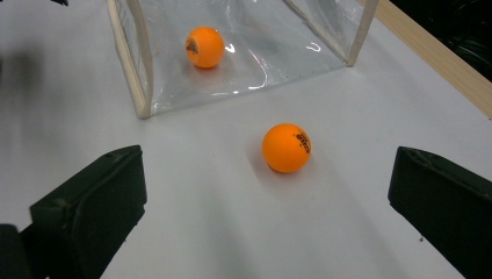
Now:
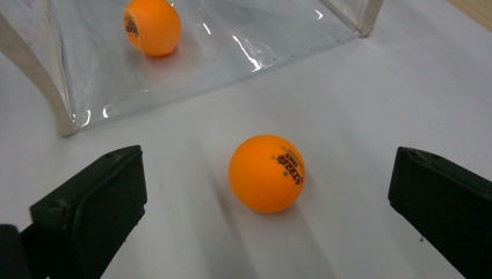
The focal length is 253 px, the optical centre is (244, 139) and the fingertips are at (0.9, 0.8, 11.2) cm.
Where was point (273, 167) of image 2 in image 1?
[293, 140]
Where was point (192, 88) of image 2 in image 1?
[229, 93]
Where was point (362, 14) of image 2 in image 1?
[349, 51]
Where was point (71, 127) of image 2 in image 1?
[149, 112]
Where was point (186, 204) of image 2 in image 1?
[230, 166]
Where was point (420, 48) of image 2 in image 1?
[388, 77]
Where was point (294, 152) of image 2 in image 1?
[305, 134]
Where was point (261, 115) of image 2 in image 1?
[278, 114]
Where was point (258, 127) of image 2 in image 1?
[276, 121]
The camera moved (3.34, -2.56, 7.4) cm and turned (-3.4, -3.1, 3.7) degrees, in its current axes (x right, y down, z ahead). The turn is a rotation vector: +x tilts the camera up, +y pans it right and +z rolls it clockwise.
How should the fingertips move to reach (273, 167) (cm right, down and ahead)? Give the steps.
Same point in image 1: (293, 140)
Lens distortion: small
Without the rotation = (293, 140) rotated by (3.4, 3.1, -3.7) degrees = (307, 121)
Shift in y = 121 - 167 = -46 px
Pixels from centre = 121 - 139 = -18 px
Depth = (focal length * move down - pixels from centre * move ahead) / shift = (253 * (-2.56) - (-18) * 7.4) / (-46) = (-647.68 - (-133.2)) / (-46) = -514.48 / (-46) = 11.2 cm
Right of the camera = (x - centre x) * depth / focal length = (273 - 244) * 11.2 / 253 = 1.3 cm
Down from the camera = (y - centre y) * depth / focal length = (167 - 139) * 11.2 / 253 = 1.2 cm
Offset = (right, down, depth) - fingertips = (1.3, 1.2, 11.2) - (0.9, 0.8, 11.2) = (0.4, 0.4, 0.0) cm
Between the fingers? yes
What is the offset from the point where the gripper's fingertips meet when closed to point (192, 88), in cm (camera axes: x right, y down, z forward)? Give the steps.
Same point in image 1: (229, 93)
Lens distortion: small
Without the rotation = (229, 93) rotated by (3.4, 3.1, -3.7) degrees = (239, 78)
Shift in x = 239 - 192 = 47 px
Pixels from centre = 239 - 244 = -5 px
Depth = (focal length * move right - pixels from centre * move ahead) / shift = (253 * 3.34 - (-5) * 7.4) / 47 = (845.02 - (-37)) / 47 = 882.02 / 47 = 18.8 cm
Right of the camera = (x - centre x) * depth / focal length = (192 - 244) * 18.8 / 253 = -3.9 cm
Down from the camera = (y - centre y) * depth / focal length = (88 - 139) * 18.8 / 253 = -3.8 cm
Offset = (right, down, depth) - fingertips = (-3.9, -3.8, 18.8) - (0.9, 0.8, 11.2) = (-4.8, -4.6, 7.6) cm
Between the fingers? no
